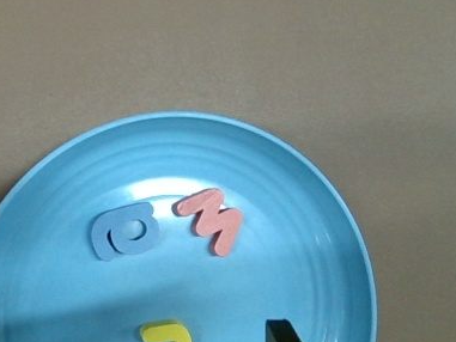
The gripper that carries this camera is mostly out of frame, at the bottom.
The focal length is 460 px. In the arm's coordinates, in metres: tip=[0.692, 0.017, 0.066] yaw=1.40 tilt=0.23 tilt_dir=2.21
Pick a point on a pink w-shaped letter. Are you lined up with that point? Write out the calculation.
Pink w-shaped letter: pixel (212, 221)
Going straight down, the gripper lands at: (117, 286)
Gap right in the image ~ 0.048 m
Gap up in the image ~ 0.031 m
Image right, in the arm's axes = (cos(yaw), sin(yaw)) = (cos(1.40), sin(1.40)) = (0.170, 0.985)
Image up, in the arm's axes = (-sin(yaw), cos(yaw)) = (-0.985, 0.170)
Move = gap right * image right + gap up * image up = 0.048 * (0.170, 0.985) + 0.031 * (-0.985, 0.170) = (-0.022, 0.053) m
New position = tip + move = (0.692, 0.017) + (-0.022, 0.053) = (0.670, 0.070) m
Length of the move = sqrt((-0.022)**2 + 0.053**2) = 0.057 m
Lined up (within 0.02 m)? 0.057 >= 0.02, so no
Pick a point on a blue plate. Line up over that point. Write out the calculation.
Blue plate: pixel (66, 311)
Going straight down, the gripper lands at: (117, 286)
Gap right in the image ~ -0.025 m
Gap up in the image ~ -0.010 m
Image right, in the arm's axes = (cos(yaw), sin(yaw)) = (cos(1.40), sin(1.40)) = (0.170, 0.985)
Image up, in the arm's axes = (-sin(yaw), cos(yaw)) = (-0.985, 0.170)
Move = gap right * image right + gap up * image up = -0.025 * (0.170, 0.985) + (-0.010) * (-0.985, 0.170) = (0.006, -0.026) m
New position = tip + move = (0.692, 0.017) + (0.006, -0.026) = (0.698, -0.009) m
Length of the move = sqrt(0.006**2 + (-0.026)**2) = 0.027 m
Lined up already (within 0.02 m)? 0.027 >= 0.02, so no
